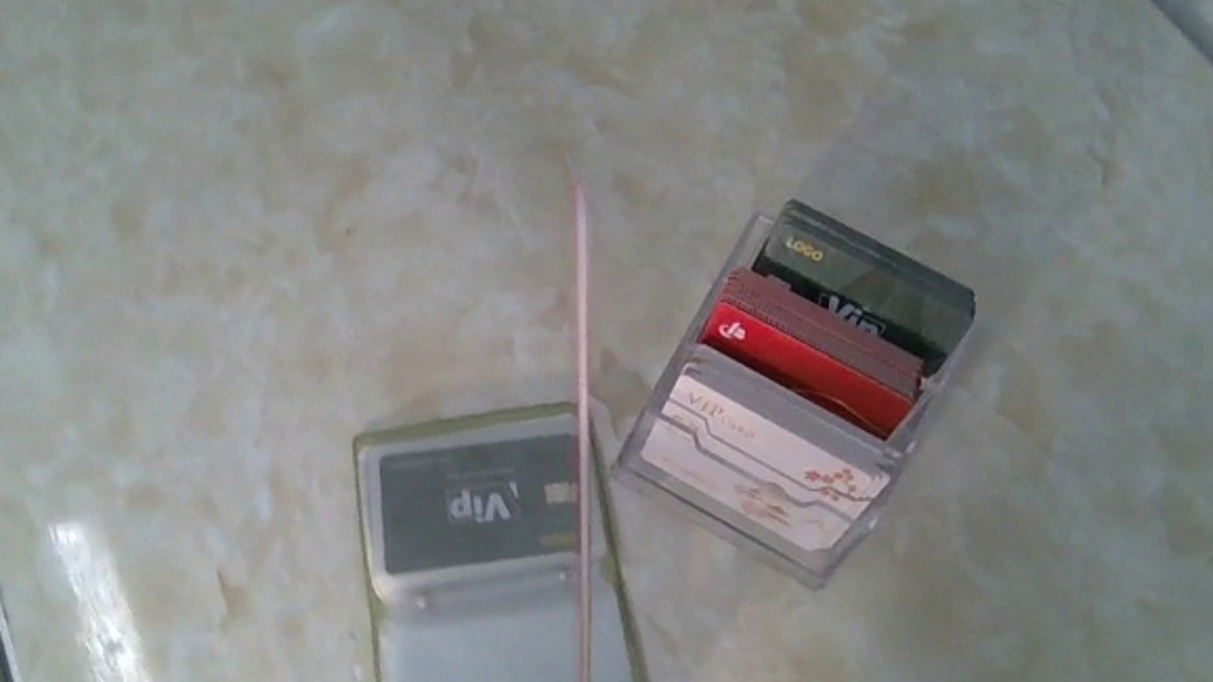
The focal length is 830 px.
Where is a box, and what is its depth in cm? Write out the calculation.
Location: (746, 523)
Opposite edges: (725, 523), (883, 244)
Size in the image = √((883 − 725)² + (523 − 244)²) = 321 px
Actual size ≈ 13.2 cm
Depth = focal length × actual size / size in the image = 830 × 13.2 / 321 = 34.1 cm
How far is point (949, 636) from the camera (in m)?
0.356
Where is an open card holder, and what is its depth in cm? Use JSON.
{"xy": [473, 525], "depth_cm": 34.8}
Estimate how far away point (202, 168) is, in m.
0.416
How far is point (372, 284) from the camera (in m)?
0.399
